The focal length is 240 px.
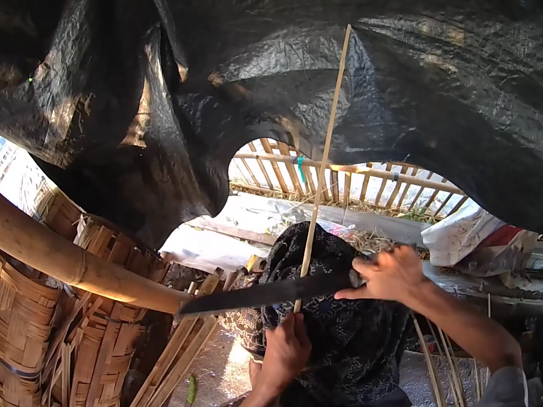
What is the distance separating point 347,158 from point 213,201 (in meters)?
0.564

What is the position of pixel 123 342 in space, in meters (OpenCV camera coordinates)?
(-0.440, 0.420, 0.525)

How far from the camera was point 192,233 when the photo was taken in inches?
62.03

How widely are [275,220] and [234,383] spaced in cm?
102.8

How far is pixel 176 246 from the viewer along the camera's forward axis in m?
1.446

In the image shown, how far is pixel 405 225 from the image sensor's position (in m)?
1.168

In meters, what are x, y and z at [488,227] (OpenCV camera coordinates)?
(0.881, 0.118, 0.679)

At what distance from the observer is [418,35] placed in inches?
16.38

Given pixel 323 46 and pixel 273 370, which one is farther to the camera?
pixel 323 46

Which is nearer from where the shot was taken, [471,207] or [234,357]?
[234,357]

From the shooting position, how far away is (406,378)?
0.423 meters

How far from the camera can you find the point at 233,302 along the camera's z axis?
1.123 feet

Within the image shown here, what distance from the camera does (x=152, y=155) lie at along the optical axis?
3.257 ft

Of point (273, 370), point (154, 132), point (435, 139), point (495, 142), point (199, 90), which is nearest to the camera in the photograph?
point (273, 370)

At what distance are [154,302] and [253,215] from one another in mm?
1037

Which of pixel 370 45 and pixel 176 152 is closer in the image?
pixel 370 45

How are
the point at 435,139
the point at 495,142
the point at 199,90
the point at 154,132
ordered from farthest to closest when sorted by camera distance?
the point at 154,132 → the point at 199,90 → the point at 435,139 → the point at 495,142

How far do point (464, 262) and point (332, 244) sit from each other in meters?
0.992

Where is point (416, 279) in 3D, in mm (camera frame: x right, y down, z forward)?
(212, 116, 295)

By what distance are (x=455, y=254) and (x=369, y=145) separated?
2.381 ft

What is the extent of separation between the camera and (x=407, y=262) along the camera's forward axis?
1.013 ft

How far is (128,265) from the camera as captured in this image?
0.578 meters

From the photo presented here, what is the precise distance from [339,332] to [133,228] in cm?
132.7
